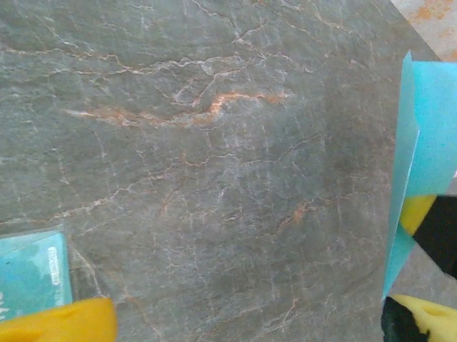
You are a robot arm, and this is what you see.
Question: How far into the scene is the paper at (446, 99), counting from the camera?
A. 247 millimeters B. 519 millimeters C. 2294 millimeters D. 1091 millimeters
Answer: A

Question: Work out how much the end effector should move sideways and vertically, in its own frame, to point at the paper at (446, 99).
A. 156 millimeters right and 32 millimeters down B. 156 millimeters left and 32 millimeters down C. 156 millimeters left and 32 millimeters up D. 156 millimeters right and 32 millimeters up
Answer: D

